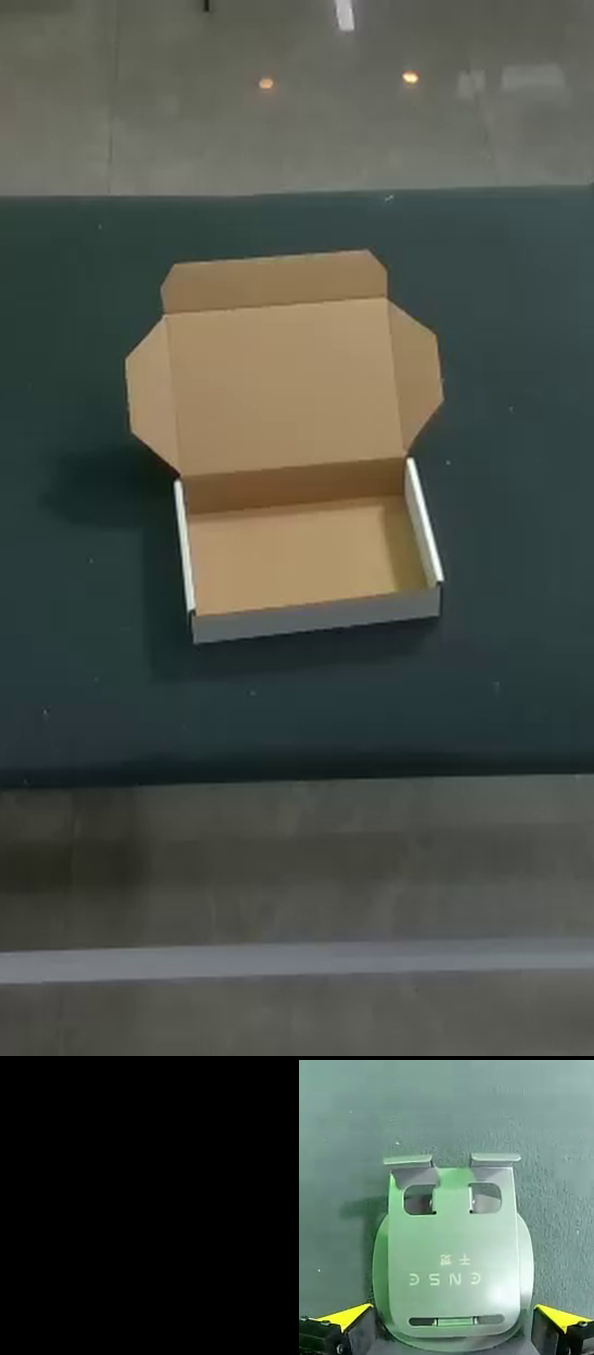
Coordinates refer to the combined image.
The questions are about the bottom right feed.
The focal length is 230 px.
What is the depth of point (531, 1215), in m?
0.120
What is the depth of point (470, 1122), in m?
0.128
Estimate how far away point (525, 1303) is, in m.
0.113
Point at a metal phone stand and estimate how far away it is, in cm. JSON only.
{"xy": [451, 1263], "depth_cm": 9.7}
